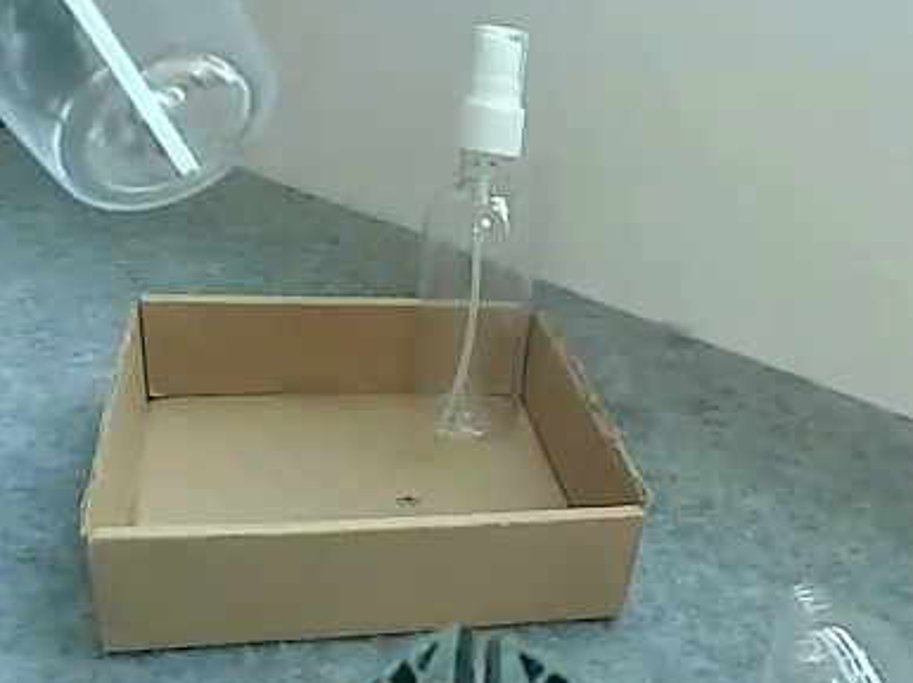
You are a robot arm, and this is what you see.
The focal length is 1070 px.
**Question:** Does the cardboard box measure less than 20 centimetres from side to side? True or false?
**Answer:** true

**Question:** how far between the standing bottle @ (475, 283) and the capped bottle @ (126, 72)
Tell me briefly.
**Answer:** Approximately 22.5 centimetres.

